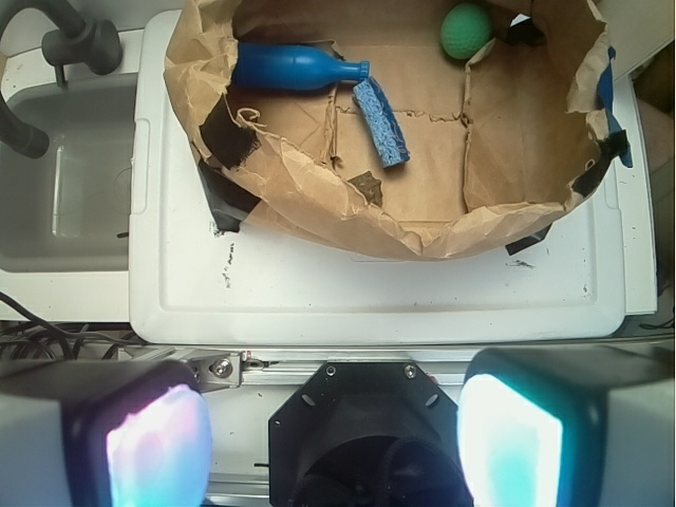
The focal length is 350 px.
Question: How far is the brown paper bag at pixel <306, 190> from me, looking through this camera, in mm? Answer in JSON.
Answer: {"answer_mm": 165}

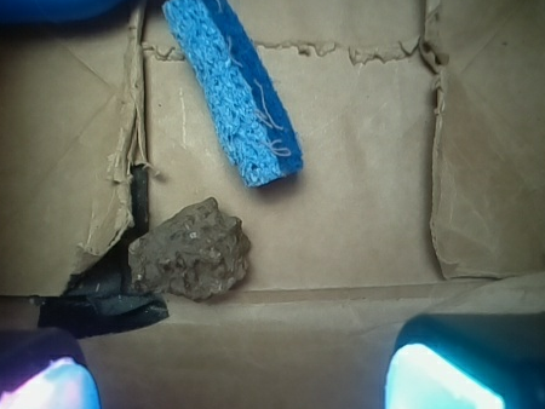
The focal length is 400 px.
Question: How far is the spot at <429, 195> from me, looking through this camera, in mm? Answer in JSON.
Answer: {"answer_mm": 151}

